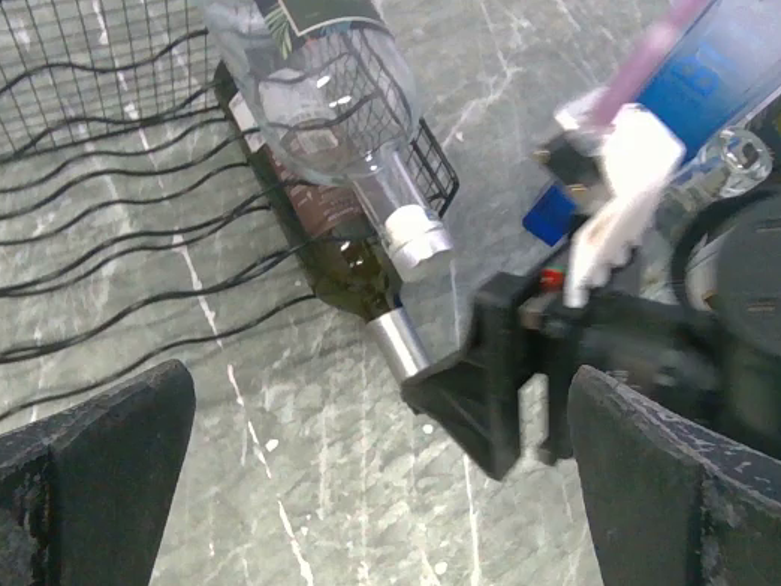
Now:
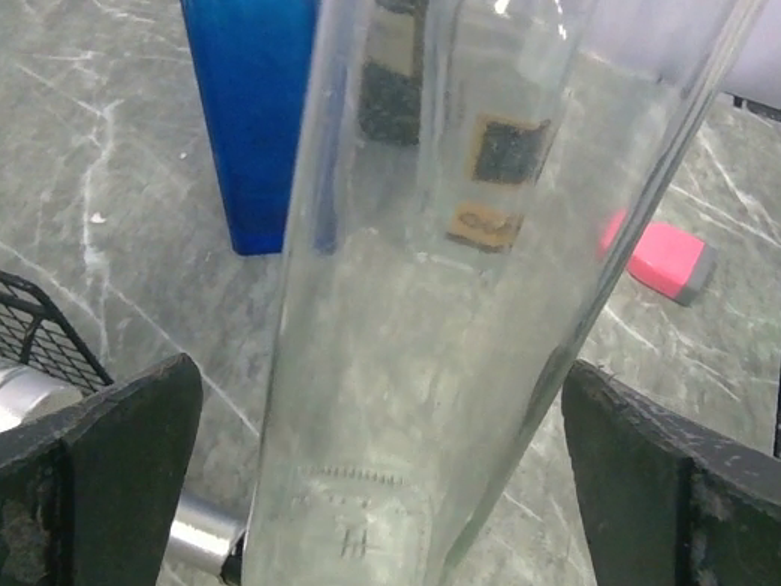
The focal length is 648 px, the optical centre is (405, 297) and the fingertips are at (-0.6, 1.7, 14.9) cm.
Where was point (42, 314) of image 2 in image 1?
[441, 193]
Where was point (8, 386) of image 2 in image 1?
[436, 232]
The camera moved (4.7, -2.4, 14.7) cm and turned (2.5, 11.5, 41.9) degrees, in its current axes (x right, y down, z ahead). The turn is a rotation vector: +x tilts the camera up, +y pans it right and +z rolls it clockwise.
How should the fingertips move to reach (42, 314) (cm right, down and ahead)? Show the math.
In image 1: (441, 193)
Lens distortion: small
Without the rotation = (441, 193) rotated by (-2.5, -11.5, -41.9) degrees = (252, 266)
Disparity in x = 252 - 42 = 210 px
Pixels from centre = 252 - 405 = -153 px
Depth = (focal length · move right - pixels from centre · move ahead) / disparity = (648 · 4.7 - (-153) · 14.7) / 210 = (3045.6 - (-2249.1)) / 210 = 5294.7 / 210 = 25.2 cm
Right of the camera = (x - centre x) · depth / focal length = (42 - 405) · 25.2 / 648 = -14.1 cm
Down from the camera = (y - centre y) · depth / focal length = (314 - 297) · 25.2 / 648 = 0.7 cm
From the fingertips = (right, down, depth) - fingertips = (-14.1, 0.7, 25.2) - (-0.6, 1.7, 14.9) = (-13.5, -1.0, 10.3) cm
Between the fingers? no
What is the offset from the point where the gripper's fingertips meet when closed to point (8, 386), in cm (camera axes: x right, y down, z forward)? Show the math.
In image 1: (436, 232)
Lens distortion: small
Without the rotation = (436, 232) rotated by (-2.5, -11.5, -41.9) degrees = (274, 299)
Disparity in x = 274 - 8 = 266 px
Pixels from centre = 274 - 405 = -131 px
Depth = (focal length · move right - pixels from centre · move ahead) / disparity = (648 · 4.7 - (-131) · 14.7) / 266 = (3045.6 - (-1925.7)) / 266 = 4971.3 / 266 = 18.7 cm
Right of the camera = (x - centre x) · depth / focal length = (8 - 405) · 18.7 / 648 = -11.5 cm
Down from the camera = (y - centre y) · depth / focal length = (386 - 297) · 18.7 / 648 = 2.6 cm
From the fingertips = (right, down, depth) - fingertips = (-11.5, 2.6, 18.7) - (-0.6, 1.7, 14.9) = (-10.9, 0.9, 3.8) cm
Between the fingers? no
